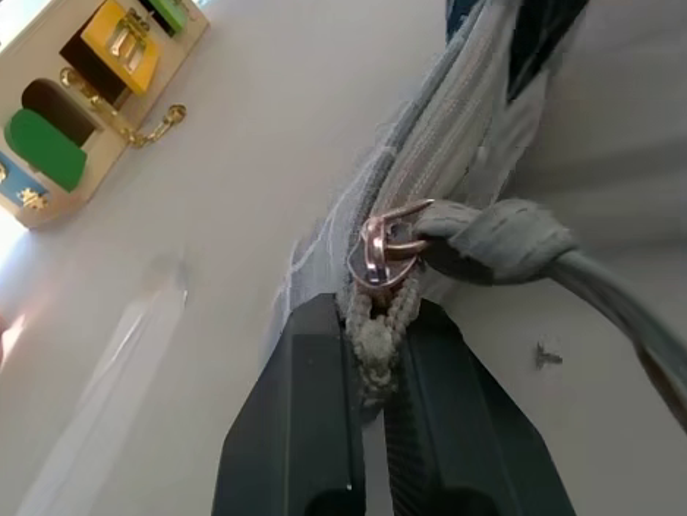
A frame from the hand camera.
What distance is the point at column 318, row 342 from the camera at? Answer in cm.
It's about 7 cm away.
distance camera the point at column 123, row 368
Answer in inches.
11 in from the camera.
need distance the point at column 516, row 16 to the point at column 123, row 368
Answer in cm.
Around 24 cm, point to point.
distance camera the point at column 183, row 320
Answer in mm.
I'd say 278 mm.
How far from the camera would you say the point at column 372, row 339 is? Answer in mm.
Estimated at 75 mm.
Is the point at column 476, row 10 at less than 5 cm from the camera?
nope
